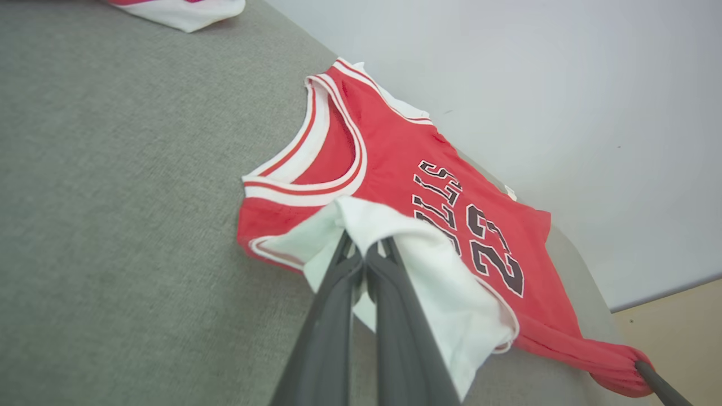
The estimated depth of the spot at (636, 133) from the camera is 61.3 centimetres.
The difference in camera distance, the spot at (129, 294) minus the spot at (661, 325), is -84.9 centimetres.
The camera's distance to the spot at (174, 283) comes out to 13.5 centimetres.
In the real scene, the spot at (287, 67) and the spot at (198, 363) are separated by 26.6 centimetres, point to point.
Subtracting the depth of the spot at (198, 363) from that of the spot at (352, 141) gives 13.5 centimetres.
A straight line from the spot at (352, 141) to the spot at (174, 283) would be 18.8 centimetres long.
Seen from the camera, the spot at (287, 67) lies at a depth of 27.4 centimetres.
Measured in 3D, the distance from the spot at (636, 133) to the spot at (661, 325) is 86.5 centimetres.
